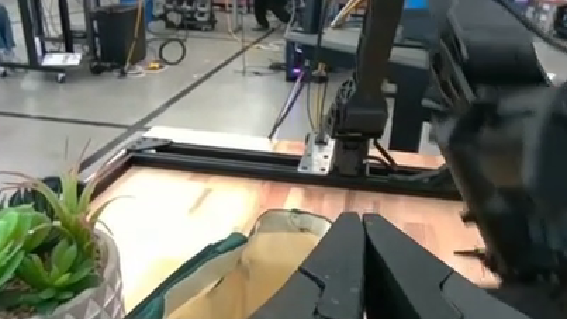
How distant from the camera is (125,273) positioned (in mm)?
533

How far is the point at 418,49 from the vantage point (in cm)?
111.9

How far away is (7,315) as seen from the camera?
304 millimetres

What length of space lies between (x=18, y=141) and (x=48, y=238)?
2852mm

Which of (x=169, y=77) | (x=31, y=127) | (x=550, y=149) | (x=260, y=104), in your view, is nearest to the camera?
(x=550, y=149)

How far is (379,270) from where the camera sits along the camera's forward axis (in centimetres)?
8.2

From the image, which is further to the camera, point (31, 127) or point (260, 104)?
point (260, 104)

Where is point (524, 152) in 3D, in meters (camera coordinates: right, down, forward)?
(0.146, -0.004, 0.264)

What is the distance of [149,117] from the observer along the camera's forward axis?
3237 millimetres

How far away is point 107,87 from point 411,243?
13.327 ft

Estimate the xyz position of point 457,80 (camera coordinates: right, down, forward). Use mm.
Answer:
(125, -56, 314)

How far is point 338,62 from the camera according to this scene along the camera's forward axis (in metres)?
1.098

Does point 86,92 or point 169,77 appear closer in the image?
point 86,92

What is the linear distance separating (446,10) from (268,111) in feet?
10.176

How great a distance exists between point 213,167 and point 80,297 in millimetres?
458

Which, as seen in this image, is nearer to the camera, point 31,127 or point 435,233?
point 435,233

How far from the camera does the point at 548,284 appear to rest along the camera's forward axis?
31.8cm

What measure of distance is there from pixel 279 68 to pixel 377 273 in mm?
4564

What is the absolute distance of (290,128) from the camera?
304.7cm

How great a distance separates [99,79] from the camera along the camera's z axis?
4.019 meters

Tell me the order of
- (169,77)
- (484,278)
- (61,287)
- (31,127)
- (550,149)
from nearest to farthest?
1. (550,149)
2. (61,287)
3. (484,278)
4. (31,127)
5. (169,77)

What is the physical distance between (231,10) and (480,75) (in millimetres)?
5302

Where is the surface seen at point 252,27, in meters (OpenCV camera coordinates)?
(-0.346, -1.530, 5.288)
